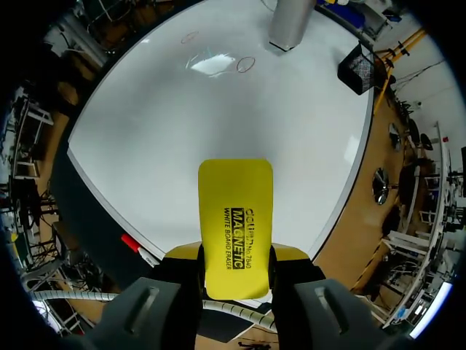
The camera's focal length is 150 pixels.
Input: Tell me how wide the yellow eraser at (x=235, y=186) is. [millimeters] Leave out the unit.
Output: 43
